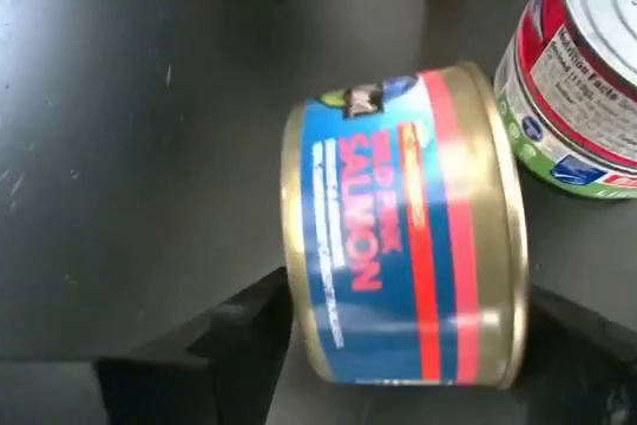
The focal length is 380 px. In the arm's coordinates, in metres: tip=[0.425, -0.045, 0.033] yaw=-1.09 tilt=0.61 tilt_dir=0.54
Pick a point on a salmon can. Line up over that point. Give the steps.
Salmon can: pixel (404, 220)
Spot straight below the gripper: (383, 282)
Offset right in the image ≈ 0.001 m
Offset up in the image ≈ 0.007 m
Image right, in the arm's axes = (cos(yaw), sin(yaw)) = (cos(-1.09), sin(-1.09)) = (0.462, -0.887)
Image up, in the arm's axes = (-sin(yaw), cos(yaw)) = (0.887, 0.462)
Move = offset right × image right + offset up × image up = 0.001 × (0.462, -0.887) + 0.007 × (0.887, 0.462) = (0.007, 0.002) m
Target = tip + move = (0.425, -0.045) + (0.007, 0.002) = (0.432, -0.043) m
Distance to move = √(0.007² + 0.002²) = 0.007 m
Already lined up (within 0.02 m)? 0.007 < 0.02, so yes
